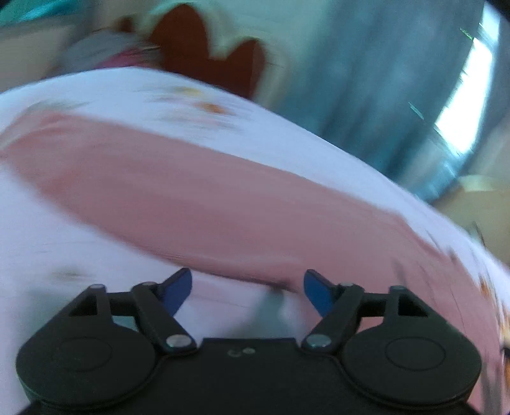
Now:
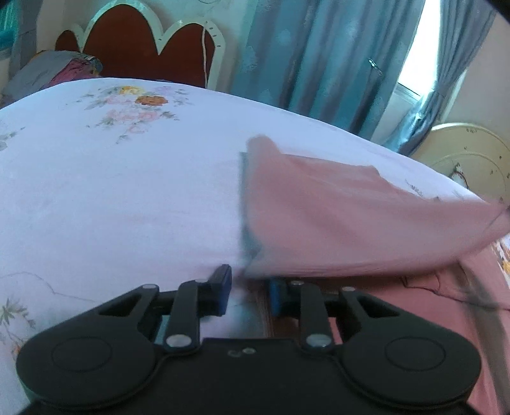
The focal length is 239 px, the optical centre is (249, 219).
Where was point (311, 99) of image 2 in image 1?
[353, 135]
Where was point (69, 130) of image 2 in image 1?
[132, 117]
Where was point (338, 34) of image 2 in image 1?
[389, 76]
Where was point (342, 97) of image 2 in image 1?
[382, 138]
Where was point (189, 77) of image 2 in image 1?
[240, 88]
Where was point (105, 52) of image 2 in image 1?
[165, 45]
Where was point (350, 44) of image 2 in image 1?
[399, 88]
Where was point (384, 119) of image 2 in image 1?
[417, 167]
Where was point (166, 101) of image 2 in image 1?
[223, 111]
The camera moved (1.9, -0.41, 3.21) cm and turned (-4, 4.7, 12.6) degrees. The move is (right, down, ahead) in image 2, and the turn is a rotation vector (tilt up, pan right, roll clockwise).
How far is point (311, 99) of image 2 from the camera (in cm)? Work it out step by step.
In image 1: (353, 135)
Lens distortion: too large to triangulate
Depth ≈ 117.3 cm
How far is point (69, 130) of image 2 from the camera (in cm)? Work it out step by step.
In image 1: (132, 117)
Lens distortion: too large to triangulate
Depth ≈ 23.1 cm
